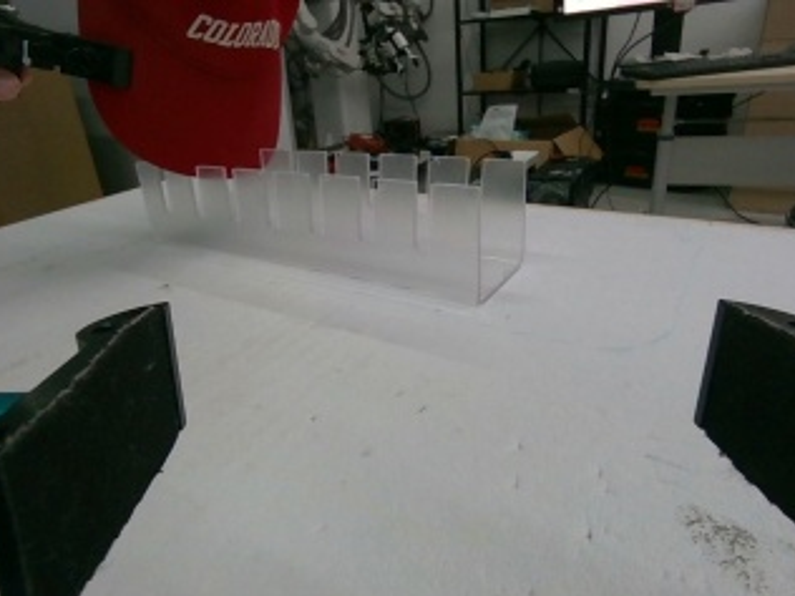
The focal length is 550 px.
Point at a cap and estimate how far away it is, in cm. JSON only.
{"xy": [192, 119], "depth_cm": 37.4}
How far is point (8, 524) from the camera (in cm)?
5.3
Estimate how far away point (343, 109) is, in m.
3.010
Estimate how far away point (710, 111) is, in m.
2.384
